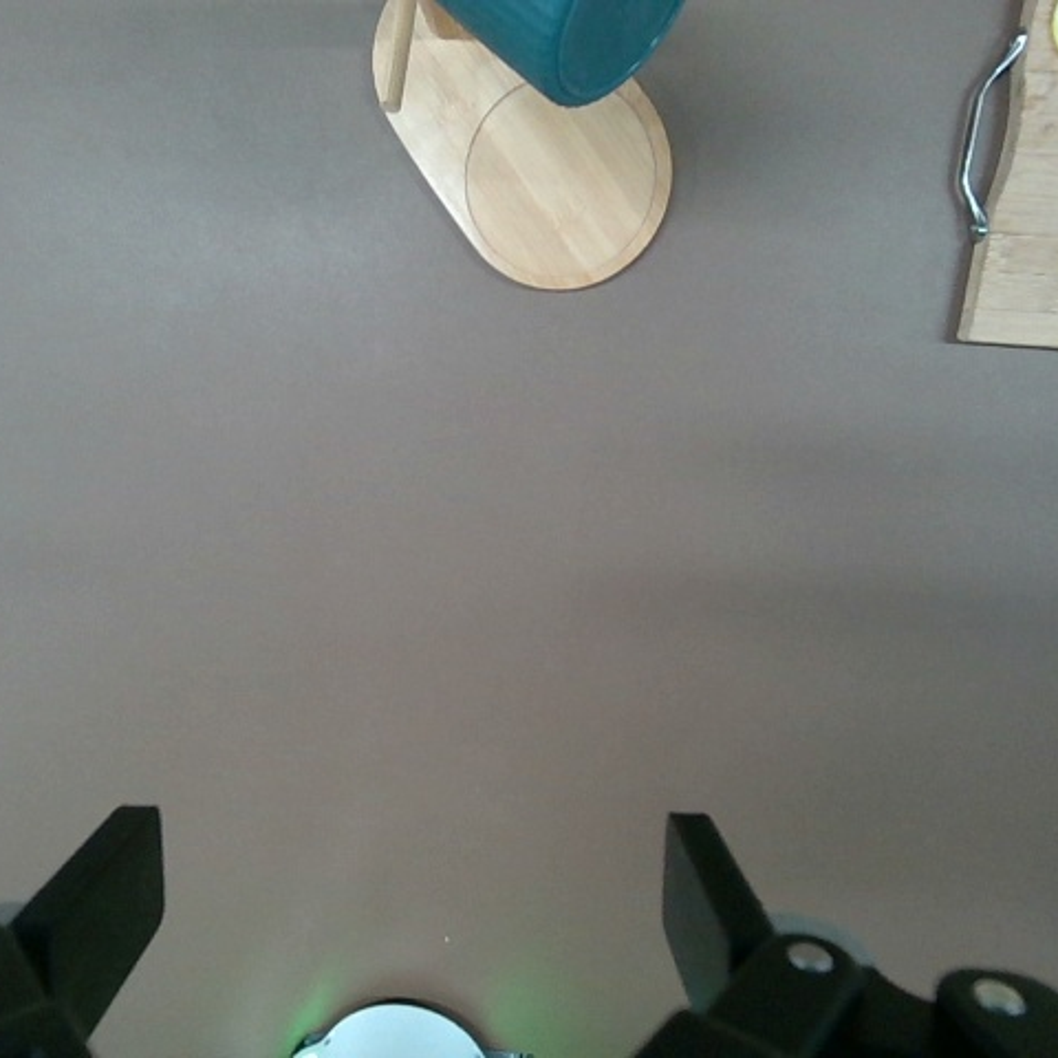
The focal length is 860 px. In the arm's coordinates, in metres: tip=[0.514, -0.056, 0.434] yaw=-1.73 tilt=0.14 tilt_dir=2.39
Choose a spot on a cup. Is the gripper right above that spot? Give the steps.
Cup: pixel (578, 45)
Where the gripper would land: (504, 499)
Error right in the picture ≈ 0.038 m
Error up in the picture ≈ 0.200 m
Picture right, in the arm's axes = (cos(yaw), sin(yaw)) = (cos(-1.73), sin(-1.73)) = (-0.159, -0.987)
Picture up, in the arm's axes = (-sin(yaw), cos(yaw)) = (0.987, -0.159)
Move = error right * picture right + error up * picture up = 0.038 * (-0.159, -0.987) + 0.200 * (0.987, -0.159) = (0.191, -0.069) m
Target = tip + move = (0.514, -0.056) + (0.191, -0.069) = (0.705, -0.125) m
Distance to move = sqrt(0.191^2 + (-0.069)^2) = 0.203 m
Lined up (within 0.02 m)? 0.203 >= 0.02, so no
